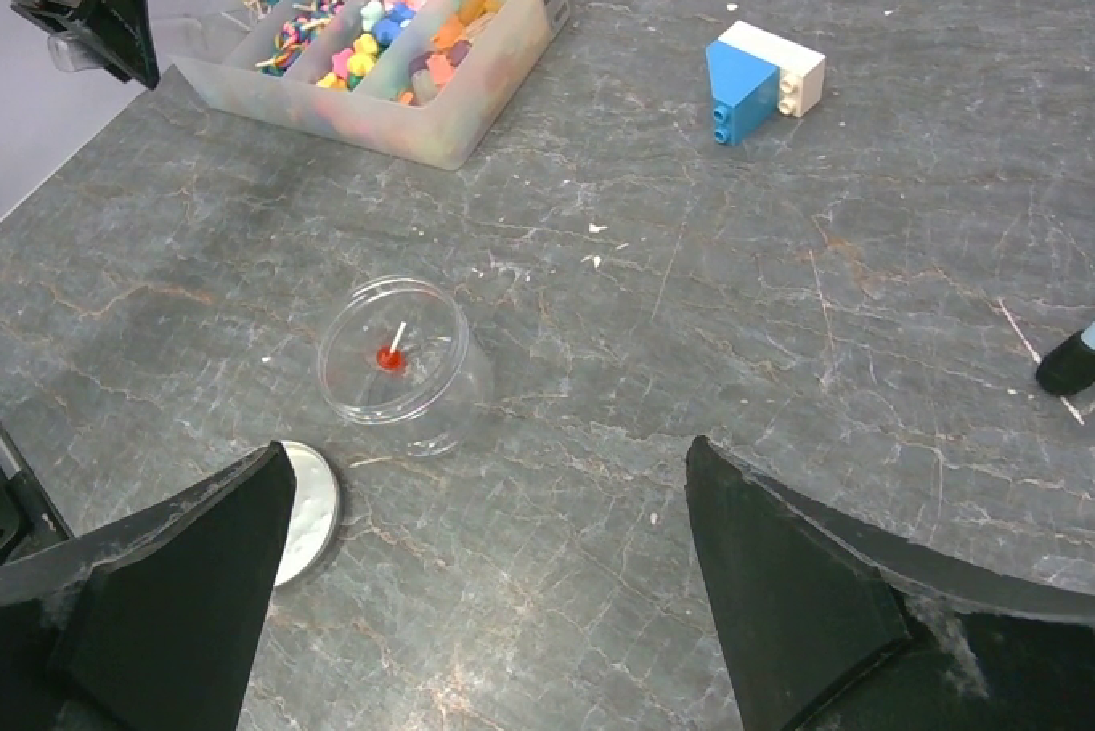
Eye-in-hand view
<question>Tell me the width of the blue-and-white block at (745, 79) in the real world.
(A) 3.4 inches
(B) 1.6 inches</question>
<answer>B</answer>
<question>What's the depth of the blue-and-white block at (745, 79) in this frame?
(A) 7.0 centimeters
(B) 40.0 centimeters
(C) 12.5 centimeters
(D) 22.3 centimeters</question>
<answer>B</answer>
